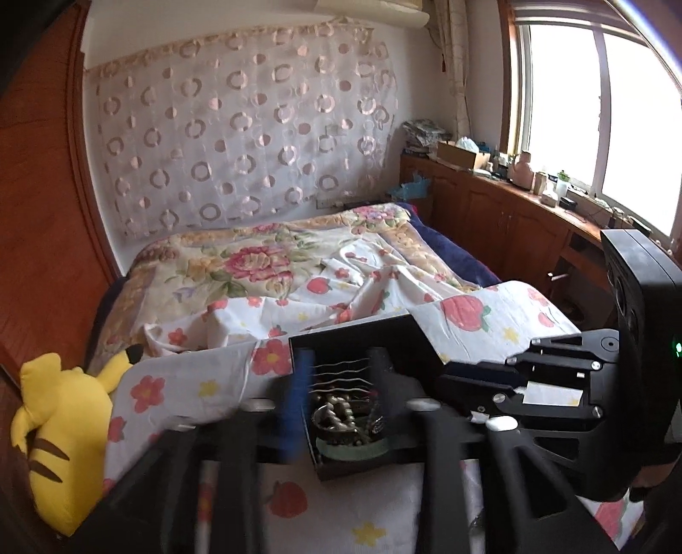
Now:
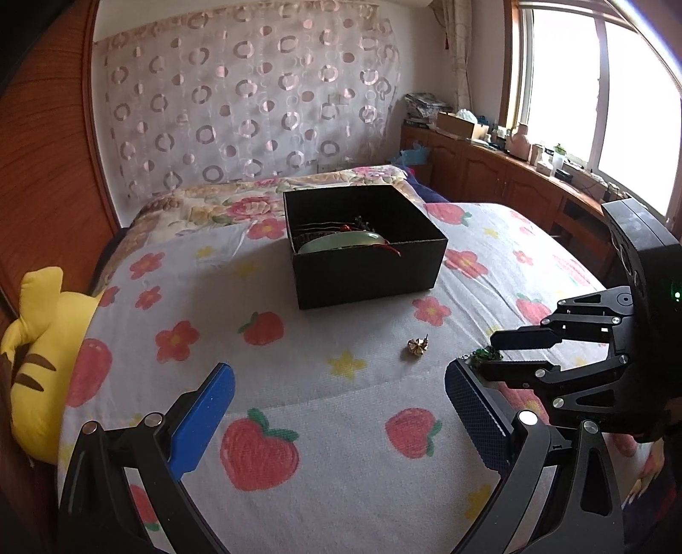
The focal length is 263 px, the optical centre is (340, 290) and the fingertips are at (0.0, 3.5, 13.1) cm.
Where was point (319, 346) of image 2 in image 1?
[342, 517]
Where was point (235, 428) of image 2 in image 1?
out of view
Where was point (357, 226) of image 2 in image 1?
[372, 361]
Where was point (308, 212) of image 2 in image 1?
[318, 352]
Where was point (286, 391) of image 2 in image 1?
out of view
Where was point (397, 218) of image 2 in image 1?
[416, 355]
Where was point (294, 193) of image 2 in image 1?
[302, 336]
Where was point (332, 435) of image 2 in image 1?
out of view
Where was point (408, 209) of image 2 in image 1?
[430, 353]
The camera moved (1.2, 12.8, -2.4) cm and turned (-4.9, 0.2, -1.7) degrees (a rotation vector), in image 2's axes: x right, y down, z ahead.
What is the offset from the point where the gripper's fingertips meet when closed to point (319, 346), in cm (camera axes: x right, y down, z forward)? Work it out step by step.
Same point in image 1: (342, 517)
Lens distortion: too large to triangulate
Estimated depth ≈ 18.9 cm
Right of the camera = (x - centre x) * depth / focal length = (319 - 340) * 18.9 / 263 = -1.5 cm
Down from the camera = (y - centre y) * depth / focal length = (346 - 290) * 18.9 / 263 = 4.0 cm
Offset = (right, down, depth) - fingertips = (-1.5, 4.0, 18.9) - (0.0, 3.5, 13.1) = (-1.5, 0.5, 5.8) cm
Is that point where the fingertips would close? no
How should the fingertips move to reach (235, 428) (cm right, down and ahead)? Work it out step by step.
Same point in image 1: out of view, so can't triangulate
Estimated depth ≈ 13.8 cm
Right of the camera ≈ -6.6 cm
Down from the camera ≈ 8.7 cm
Offset = (right, down, depth) - fingertips = (-6.6, 8.7, 13.8) - (0.0, 3.5, 13.1) = (-6.6, 5.2, 0.7) cm
Is that point where the fingertips would close? no
